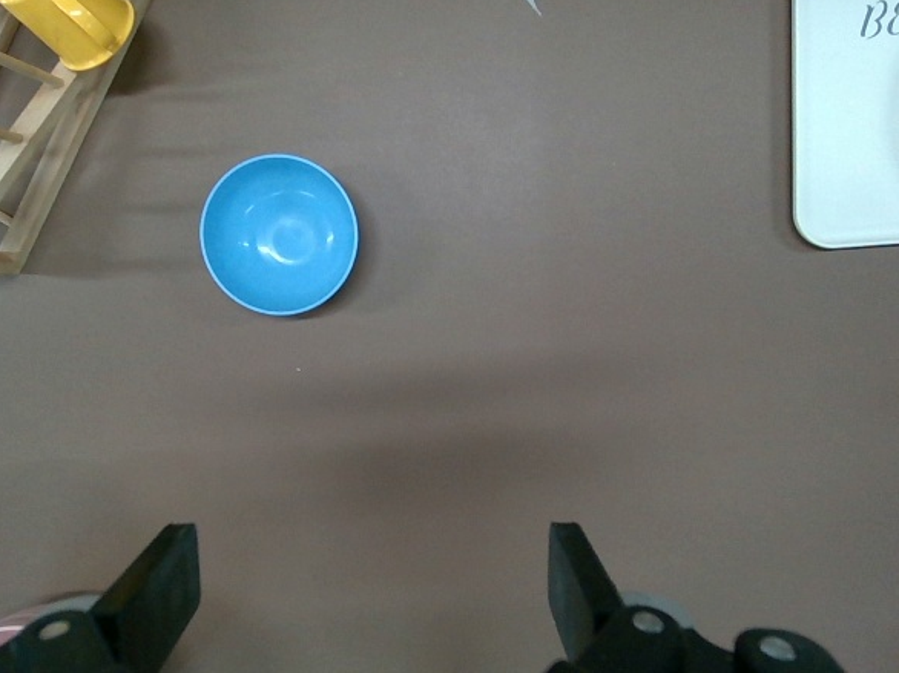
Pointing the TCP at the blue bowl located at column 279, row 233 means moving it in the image up.
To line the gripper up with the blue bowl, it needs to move 11.2 cm left.
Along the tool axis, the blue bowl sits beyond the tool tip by 38.9 cm.
